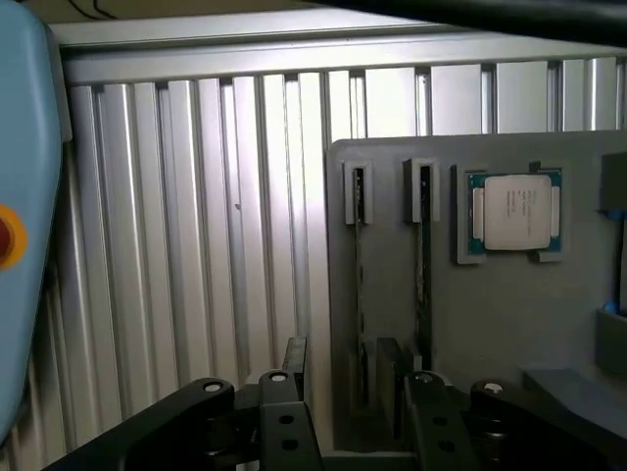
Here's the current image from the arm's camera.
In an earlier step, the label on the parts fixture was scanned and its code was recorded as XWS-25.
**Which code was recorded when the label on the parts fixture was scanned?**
The recorded code was XWS-25.

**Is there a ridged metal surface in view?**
Yes, there is.

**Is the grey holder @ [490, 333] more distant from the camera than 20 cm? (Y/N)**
Y.

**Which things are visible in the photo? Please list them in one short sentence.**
The photo shows a black gripper, a grey fixture holding a processor and thin upright boards, a ridged silver metal surface, and part of a light blue device with a red and yellow button.

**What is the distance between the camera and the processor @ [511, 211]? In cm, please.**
21.7

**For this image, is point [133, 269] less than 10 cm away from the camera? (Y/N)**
N.

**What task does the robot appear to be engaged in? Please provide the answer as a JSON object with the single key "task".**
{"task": "handling computer components held in a grey fixture"}

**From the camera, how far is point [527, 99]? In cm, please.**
23.5

